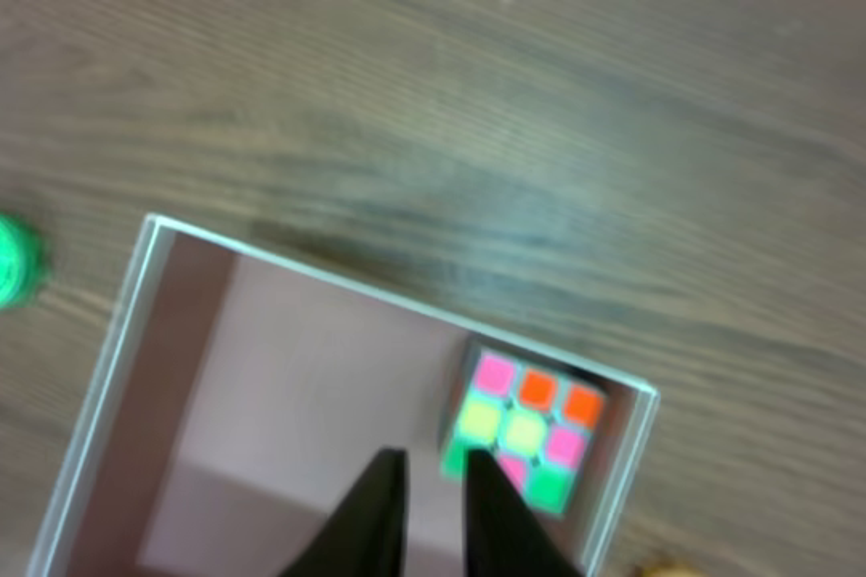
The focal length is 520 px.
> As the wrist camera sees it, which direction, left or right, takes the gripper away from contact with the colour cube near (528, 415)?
left
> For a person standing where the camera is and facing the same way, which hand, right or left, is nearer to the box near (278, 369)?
left
